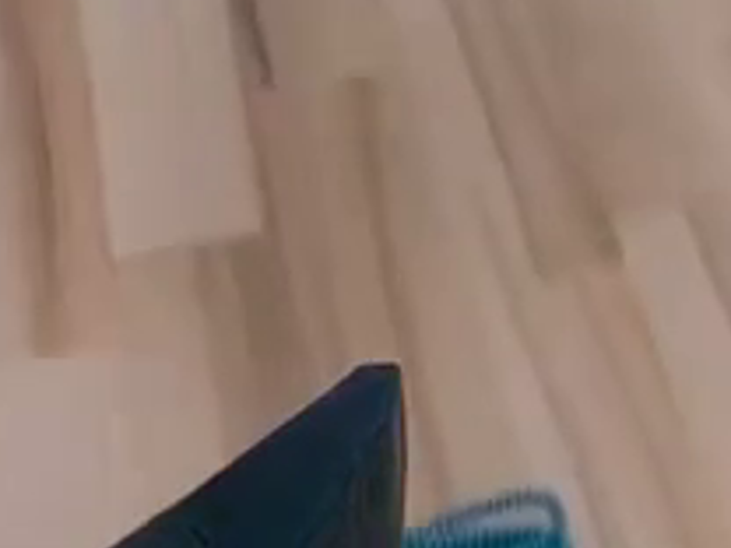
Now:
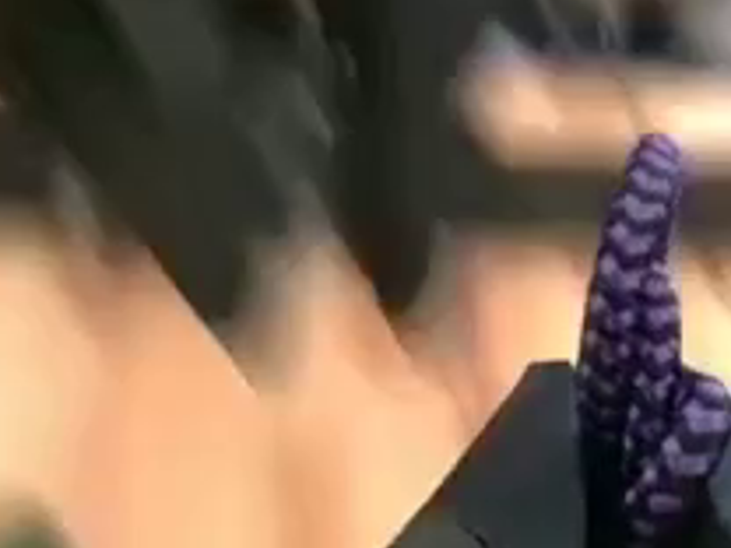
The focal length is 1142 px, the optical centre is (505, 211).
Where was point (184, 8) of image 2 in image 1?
out of view
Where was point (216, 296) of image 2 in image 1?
moved
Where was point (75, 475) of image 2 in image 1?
out of view
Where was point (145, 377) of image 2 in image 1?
out of view
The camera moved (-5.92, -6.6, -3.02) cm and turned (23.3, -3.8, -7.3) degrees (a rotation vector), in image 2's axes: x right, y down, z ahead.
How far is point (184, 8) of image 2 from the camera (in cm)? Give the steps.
Same point in image 1: out of view, so can't triangulate
Depth by eye ~ 14.5 cm
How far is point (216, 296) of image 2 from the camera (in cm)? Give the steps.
Same point in image 1: it moved, so can't triangulate
Depth by eye ~ 13.3 cm
